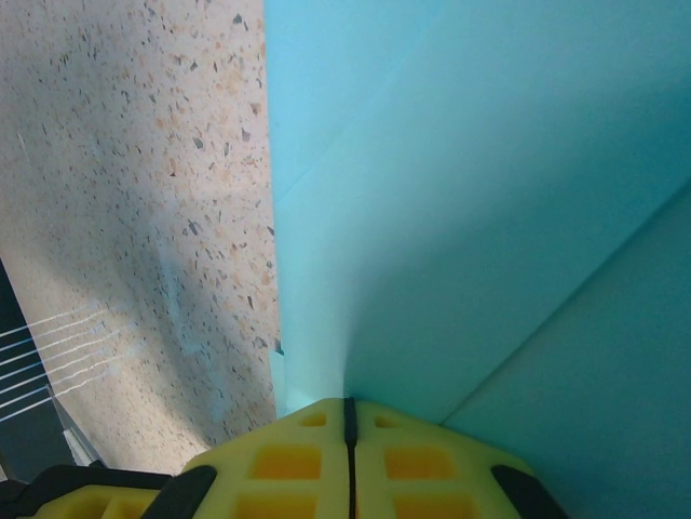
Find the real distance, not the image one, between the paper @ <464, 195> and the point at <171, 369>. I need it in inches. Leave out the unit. 6.2
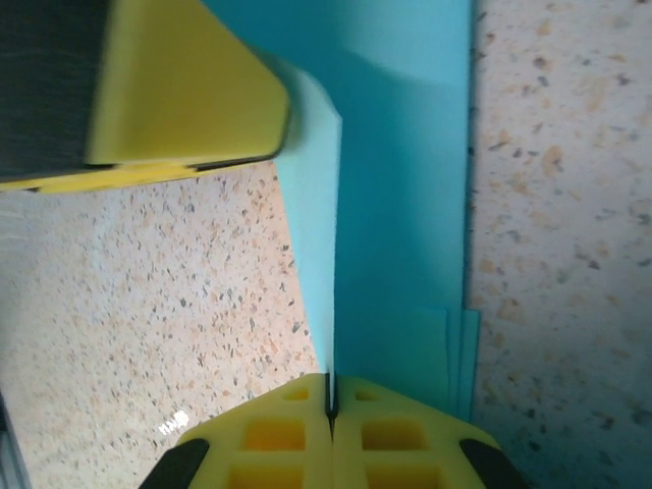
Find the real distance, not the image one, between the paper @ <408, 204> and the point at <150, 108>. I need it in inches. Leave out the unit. 2.2
